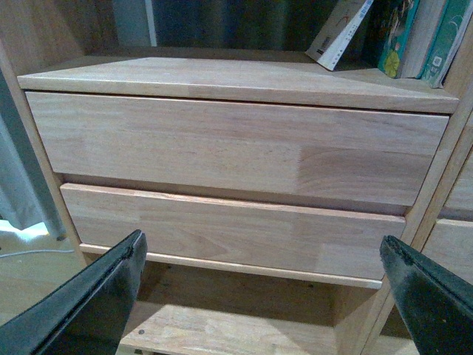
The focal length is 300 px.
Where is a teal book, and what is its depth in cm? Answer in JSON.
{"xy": [403, 38], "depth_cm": 38.4}
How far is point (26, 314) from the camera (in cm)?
6.3
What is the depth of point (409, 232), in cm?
43.3
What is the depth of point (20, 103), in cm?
43.0
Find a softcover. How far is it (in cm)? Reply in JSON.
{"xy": [339, 35], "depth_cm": 44.5}
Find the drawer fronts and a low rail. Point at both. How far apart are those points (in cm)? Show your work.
Drawer fronts: at (230, 148), depth ≈ 40.5 cm
Low rail: at (222, 325), depth ≈ 76.7 cm
Gap across the image ≈ 42.2 cm
Depth gap = 76.7 - 40.5 = 36.2 cm
Total distance = √(gap across the image² + depth gap²) = √(42.2² + 36.2²) = 55.6 cm
